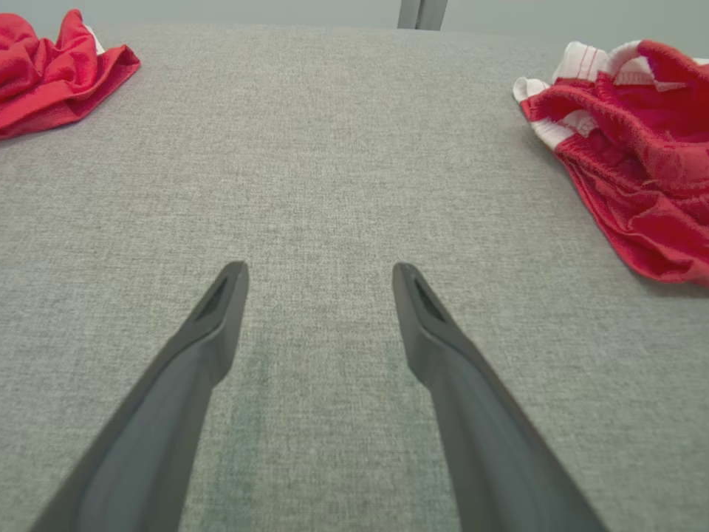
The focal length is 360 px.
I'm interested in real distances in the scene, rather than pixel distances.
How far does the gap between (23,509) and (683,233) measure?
0.816 feet

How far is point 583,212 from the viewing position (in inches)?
7.20

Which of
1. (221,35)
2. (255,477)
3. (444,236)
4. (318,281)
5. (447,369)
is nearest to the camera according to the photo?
(447,369)

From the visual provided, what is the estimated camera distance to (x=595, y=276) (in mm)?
161

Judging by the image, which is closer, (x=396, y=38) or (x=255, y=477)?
(x=255, y=477)

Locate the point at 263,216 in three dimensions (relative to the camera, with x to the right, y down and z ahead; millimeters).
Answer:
(-41, -23, 159)

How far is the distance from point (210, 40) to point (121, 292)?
24.6cm

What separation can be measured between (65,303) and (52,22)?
68.1cm

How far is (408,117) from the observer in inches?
8.51

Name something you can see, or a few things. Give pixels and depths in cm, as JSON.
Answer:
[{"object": "shorts", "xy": [670, 163], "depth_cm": 15.0}]

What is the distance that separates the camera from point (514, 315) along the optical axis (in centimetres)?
14.6

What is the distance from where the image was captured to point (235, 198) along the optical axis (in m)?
0.163

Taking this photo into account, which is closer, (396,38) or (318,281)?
(318,281)

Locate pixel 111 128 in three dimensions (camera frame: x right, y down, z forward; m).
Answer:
(-0.137, -0.078, 0.185)

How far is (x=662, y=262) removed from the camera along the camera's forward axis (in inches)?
6.34

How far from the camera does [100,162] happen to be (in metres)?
0.168

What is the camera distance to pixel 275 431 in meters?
0.113

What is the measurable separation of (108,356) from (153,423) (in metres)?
0.079
